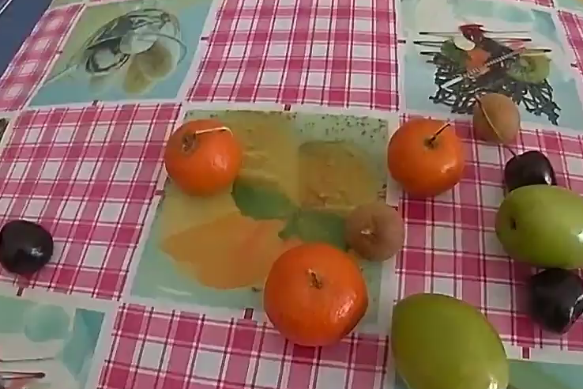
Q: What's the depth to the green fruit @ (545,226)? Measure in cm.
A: 17.0 centimetres
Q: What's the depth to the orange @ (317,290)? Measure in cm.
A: 17.6 centimetres
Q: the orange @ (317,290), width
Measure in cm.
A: 3.9 centimetres
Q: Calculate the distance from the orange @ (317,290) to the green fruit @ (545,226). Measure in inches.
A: 3.9 inches
